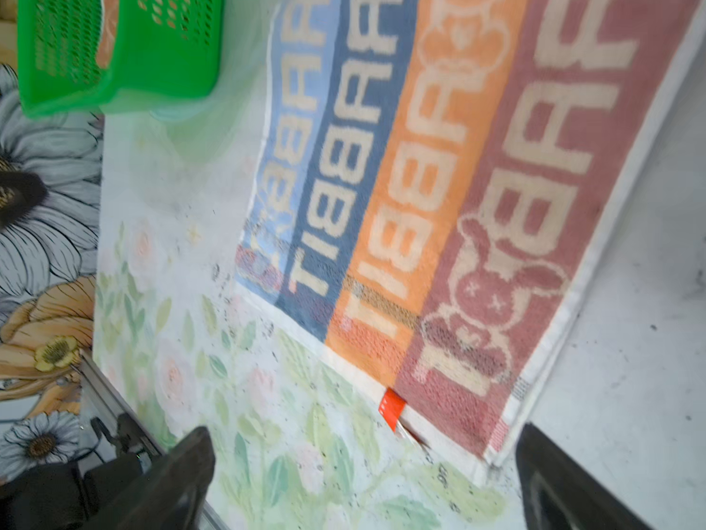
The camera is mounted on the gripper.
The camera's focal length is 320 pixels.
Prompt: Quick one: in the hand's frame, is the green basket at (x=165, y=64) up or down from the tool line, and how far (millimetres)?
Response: up: 105

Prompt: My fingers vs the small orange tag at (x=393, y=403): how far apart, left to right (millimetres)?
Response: right: 21

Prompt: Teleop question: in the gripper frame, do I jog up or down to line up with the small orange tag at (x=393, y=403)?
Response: down

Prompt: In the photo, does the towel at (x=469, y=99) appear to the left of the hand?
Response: no

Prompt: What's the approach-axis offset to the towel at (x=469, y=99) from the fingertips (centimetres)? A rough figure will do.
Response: 14

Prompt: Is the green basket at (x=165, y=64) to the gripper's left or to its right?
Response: left

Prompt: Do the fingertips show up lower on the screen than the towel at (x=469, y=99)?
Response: yes

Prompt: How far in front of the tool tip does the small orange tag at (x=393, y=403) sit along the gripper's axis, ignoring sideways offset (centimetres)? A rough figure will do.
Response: 9

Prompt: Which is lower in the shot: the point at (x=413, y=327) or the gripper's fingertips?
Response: the gripper's fingertips

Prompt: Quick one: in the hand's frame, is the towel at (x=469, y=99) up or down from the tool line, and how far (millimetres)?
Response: up: 82

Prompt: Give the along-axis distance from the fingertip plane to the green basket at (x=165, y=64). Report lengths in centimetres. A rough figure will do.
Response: 27

